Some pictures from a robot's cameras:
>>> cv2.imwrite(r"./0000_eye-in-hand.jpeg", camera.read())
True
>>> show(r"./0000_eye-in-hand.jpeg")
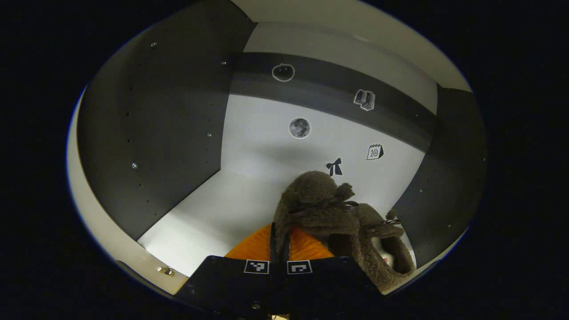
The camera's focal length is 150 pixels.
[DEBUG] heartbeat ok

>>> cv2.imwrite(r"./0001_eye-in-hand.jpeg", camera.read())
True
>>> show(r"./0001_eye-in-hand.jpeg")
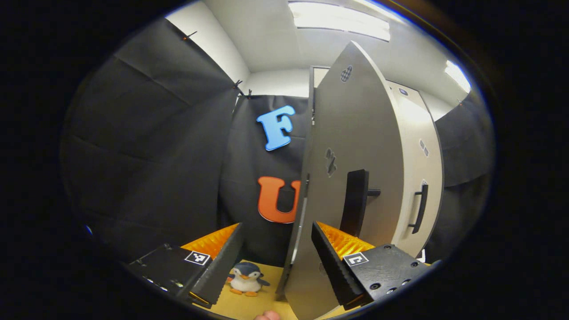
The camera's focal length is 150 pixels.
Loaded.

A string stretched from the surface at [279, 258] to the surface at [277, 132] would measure 93 cm.
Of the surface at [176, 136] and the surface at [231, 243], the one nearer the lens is the surface at [231, 243].
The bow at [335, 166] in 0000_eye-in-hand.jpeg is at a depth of 29 cm.
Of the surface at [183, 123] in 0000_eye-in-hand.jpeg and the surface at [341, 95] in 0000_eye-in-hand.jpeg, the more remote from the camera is the surface at [341, 95] in 0000_eye-in-hand.jpeg.
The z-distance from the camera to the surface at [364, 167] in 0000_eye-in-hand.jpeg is 27 cm.
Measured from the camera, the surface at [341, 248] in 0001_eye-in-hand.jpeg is 9 cm away.
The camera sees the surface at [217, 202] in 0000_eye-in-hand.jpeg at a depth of 24 cm.
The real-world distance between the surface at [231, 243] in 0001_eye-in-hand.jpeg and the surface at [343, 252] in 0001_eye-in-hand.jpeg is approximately 9 cm.
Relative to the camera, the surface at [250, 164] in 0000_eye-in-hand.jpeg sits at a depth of 32 cm.
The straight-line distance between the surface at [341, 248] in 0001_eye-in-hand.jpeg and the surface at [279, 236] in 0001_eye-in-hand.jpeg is 77 cm.
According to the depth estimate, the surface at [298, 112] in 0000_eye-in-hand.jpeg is 25 cm from the camera.
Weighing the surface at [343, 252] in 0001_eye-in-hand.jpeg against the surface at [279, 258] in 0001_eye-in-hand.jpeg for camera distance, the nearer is the surface at [343, 252] in 0001_eye-in-hand.jpeg.
